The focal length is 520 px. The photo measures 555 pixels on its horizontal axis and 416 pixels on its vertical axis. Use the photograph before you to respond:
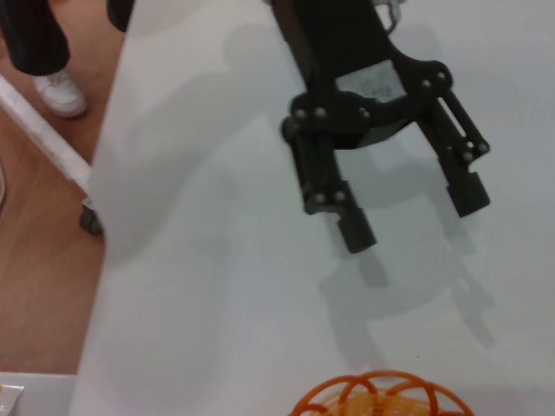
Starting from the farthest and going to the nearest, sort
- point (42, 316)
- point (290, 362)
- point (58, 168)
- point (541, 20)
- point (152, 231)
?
point (58, 168) → point (42, 316) → point (541, 20) → point (152, 231) → point (290, 362)

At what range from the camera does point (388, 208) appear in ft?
1.21

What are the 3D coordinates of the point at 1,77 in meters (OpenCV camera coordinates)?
(-0.797, -0.373, 1.500)

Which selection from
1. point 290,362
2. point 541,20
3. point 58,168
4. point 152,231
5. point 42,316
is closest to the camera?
point 290,362

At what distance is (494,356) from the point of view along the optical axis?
312 mm

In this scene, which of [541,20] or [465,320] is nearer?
[465,320]

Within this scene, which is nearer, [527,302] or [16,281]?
[527,302]

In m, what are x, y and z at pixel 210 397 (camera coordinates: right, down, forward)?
(-0.041, 0.107, 0.299)

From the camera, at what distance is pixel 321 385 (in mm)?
287

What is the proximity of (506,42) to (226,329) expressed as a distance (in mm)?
349

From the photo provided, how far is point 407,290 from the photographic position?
1.099 ft

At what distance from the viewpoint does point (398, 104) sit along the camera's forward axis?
0.861 ft

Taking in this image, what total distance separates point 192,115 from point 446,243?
217mm

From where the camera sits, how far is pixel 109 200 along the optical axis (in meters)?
0.37

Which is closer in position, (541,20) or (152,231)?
(152,231)

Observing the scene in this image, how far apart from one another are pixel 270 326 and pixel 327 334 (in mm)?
35

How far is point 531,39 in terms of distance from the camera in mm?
468

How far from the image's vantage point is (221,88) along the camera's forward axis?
17.18 inches

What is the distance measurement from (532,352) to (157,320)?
8.89 inches

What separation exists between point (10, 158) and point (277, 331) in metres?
1.47

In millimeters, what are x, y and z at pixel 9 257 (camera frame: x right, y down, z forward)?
(-709, 126, 1373)

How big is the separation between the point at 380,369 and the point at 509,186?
6.64 inches

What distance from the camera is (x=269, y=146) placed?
1.319 ft
